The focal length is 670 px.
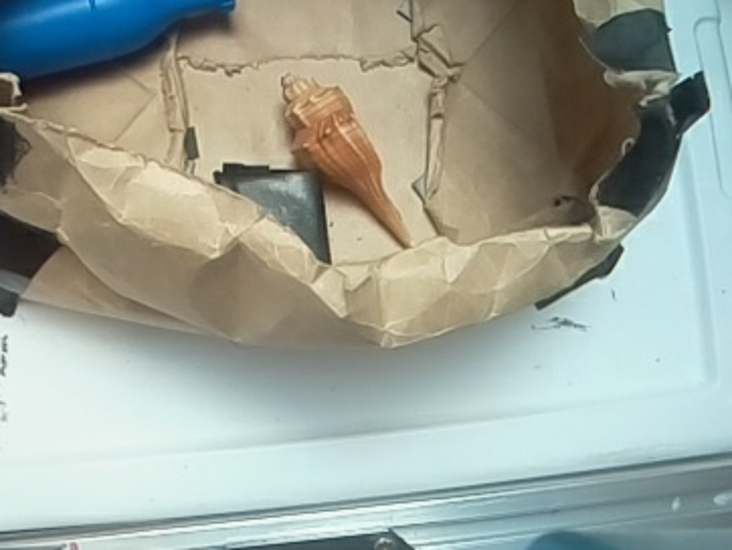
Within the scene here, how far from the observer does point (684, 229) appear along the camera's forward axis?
1.023ft

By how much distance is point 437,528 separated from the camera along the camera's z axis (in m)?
0.28

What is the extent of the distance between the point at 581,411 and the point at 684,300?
6.7cm

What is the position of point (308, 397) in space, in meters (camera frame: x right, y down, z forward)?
(-0.023, 0.050, 0.275)

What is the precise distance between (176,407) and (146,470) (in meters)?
0.03

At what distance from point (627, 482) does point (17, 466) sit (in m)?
0.26

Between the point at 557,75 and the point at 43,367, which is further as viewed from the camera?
the point at 557,75

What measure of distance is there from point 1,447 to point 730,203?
32.9 centimetres

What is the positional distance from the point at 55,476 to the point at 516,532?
0.19 meters

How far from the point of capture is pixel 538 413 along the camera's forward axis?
11.40 inches

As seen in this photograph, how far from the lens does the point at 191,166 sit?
28.4 centimetres

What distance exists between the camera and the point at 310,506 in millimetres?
268

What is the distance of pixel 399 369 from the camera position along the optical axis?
0.28 metres

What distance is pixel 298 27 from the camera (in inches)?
11.91

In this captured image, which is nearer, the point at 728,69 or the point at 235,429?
the point at 235,429

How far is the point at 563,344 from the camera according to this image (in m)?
0.30

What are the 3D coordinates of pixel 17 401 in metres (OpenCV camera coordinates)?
(-0.142, 0.051, 0.252)

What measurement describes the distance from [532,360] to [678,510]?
0.296ft

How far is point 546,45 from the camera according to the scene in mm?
311

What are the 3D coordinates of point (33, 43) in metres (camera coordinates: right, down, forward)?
(-0.126, -0.092, 0.248)
